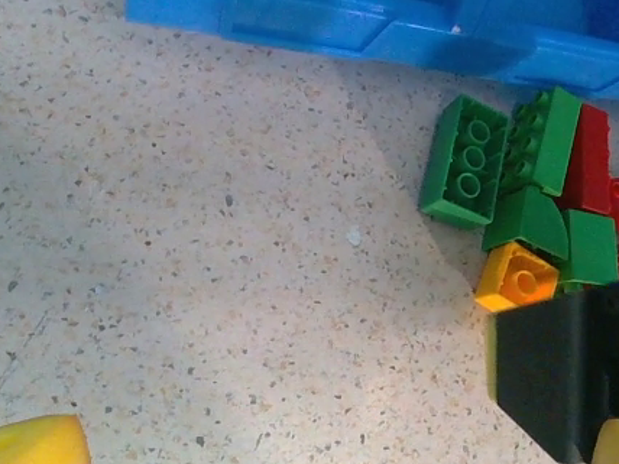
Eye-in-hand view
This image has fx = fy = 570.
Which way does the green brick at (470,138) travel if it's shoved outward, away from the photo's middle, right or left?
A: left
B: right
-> B
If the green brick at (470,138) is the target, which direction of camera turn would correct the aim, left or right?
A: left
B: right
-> B
